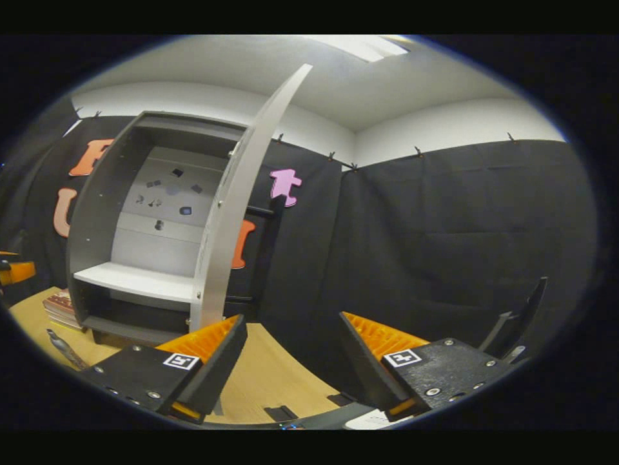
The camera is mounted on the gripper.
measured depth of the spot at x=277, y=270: 109.4 cm
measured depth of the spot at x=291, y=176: 120.5 cm
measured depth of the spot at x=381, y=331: 10.5 cm
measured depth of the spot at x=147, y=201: 60.6 cm
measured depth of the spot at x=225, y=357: 8.5 cm
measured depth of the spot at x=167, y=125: 45.8 cm
